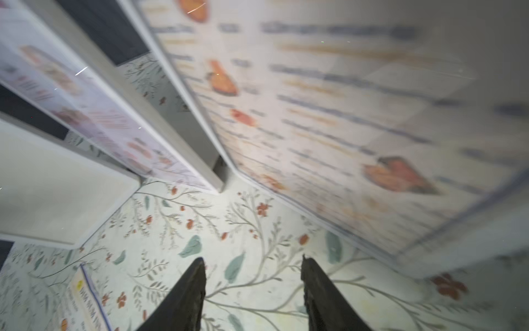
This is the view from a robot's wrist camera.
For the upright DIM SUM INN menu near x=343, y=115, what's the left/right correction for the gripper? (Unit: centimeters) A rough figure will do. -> 3 centimeters right
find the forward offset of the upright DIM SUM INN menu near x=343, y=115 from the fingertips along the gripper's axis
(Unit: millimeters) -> approximately 8 millimeters
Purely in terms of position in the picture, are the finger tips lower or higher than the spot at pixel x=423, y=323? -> higher
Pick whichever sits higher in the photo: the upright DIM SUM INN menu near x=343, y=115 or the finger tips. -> the upright DIM SUM INN menu near x=343, y=115
